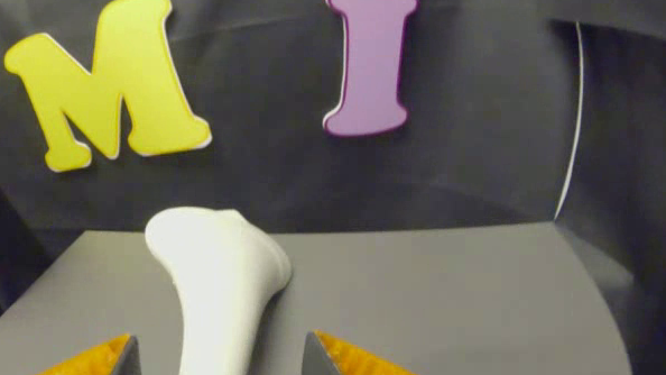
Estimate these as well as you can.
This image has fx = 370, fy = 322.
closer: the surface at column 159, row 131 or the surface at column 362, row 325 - the surface at column 362, row 325
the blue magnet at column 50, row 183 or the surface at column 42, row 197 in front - not in frame
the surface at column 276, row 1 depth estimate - 48 cm
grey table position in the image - column 461, row 316
